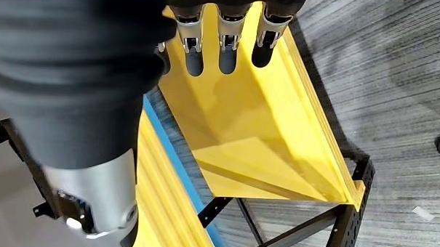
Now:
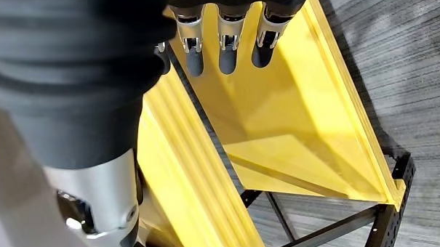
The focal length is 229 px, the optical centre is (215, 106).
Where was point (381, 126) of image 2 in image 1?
[342, 130]
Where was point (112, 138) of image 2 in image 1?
on the gripper
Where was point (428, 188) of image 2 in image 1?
[388, 190]
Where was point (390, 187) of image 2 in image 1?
[349, 188]
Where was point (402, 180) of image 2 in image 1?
[361, 181]
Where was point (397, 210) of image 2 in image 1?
[357, 210]
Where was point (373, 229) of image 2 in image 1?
[334, 229]
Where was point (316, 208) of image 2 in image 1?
[285, 215]
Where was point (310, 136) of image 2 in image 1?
[276, 140]
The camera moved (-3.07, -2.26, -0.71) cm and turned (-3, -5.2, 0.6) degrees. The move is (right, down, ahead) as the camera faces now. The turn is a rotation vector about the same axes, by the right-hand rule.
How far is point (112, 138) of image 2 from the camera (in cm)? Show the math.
Match in image 1: it moves with the camera, so can't triangulate
Estimated depth: about 6.2 cm
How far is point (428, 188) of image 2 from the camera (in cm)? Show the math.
Match in image 1: (388, 190)
Lens distortion: small
Corrected for the turn = (388, 190) rotated by (3, 5.2, -0.6) degrees = (420, 181)
Shift in x = 420 - 428 = -8 px, too small to triangulate
Estimated depth: about 55.3 cm
